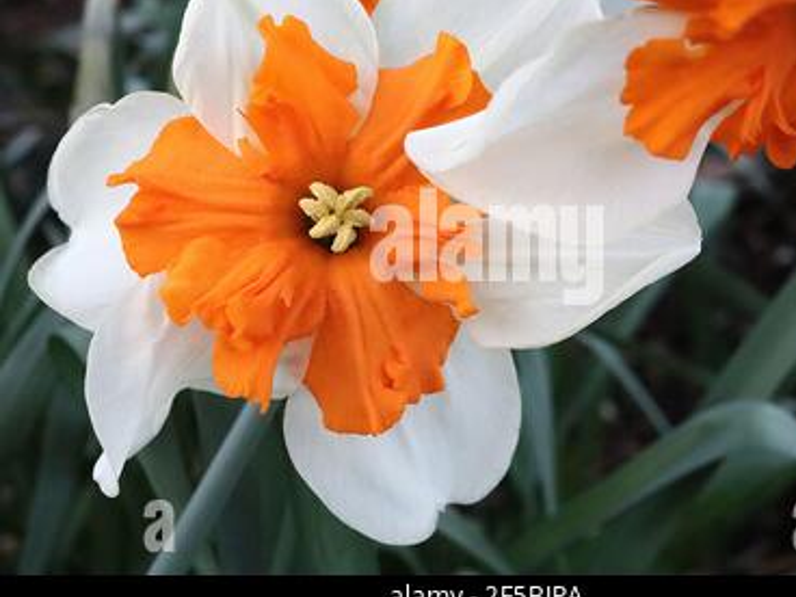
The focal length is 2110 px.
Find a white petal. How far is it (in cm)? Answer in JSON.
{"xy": [563, 135], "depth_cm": 25.4}
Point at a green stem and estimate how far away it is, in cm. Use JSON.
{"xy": [215, 489], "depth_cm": 29.5}
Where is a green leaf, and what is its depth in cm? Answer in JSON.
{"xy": [680, 463], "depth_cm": 37.3}
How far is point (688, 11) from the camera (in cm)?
24.9
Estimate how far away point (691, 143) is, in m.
0.25
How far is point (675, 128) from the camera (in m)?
0.25
